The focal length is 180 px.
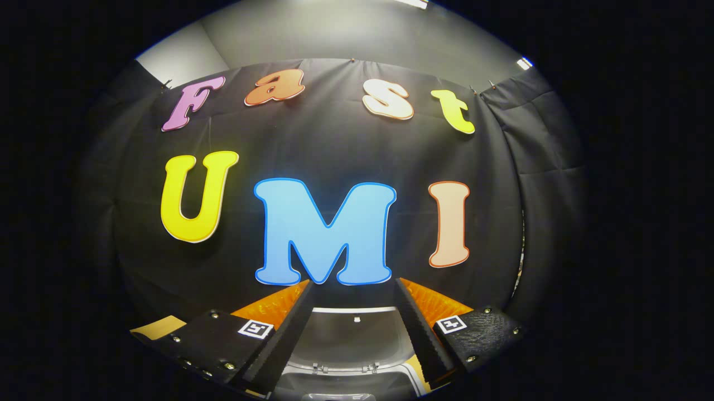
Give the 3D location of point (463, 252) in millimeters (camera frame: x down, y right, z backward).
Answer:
(161, 341, -442)

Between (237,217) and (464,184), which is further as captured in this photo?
(464,184)

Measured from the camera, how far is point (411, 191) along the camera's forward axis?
44.5 cm

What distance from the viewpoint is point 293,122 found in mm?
425

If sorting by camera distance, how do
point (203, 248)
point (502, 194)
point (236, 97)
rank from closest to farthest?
1. point (203, 248)
2. point (236, 97)
3. point (502, 194)

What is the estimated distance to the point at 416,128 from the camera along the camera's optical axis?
47.9 centimetres

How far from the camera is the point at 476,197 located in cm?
47.3

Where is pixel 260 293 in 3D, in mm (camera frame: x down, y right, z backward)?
(243, -220, -343)

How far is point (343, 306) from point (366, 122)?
0.560 m

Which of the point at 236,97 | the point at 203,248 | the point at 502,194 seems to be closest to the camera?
the point at 203,248

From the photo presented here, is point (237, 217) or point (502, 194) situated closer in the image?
point (237, 217)

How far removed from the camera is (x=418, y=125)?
48.2cm

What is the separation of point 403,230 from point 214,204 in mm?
487

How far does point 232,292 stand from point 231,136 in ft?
1.593

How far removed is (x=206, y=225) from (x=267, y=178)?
219mm

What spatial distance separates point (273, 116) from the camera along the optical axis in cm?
41.9

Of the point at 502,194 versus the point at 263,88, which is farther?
the point at 502,194

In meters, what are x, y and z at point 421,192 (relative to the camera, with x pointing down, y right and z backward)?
(-0.038, 0.190, -0.449)

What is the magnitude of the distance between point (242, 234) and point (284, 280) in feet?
0.513

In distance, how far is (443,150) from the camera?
0.481 m

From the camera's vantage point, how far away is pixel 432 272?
422mm

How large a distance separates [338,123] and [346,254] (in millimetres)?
388

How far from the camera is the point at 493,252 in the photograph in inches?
17.78
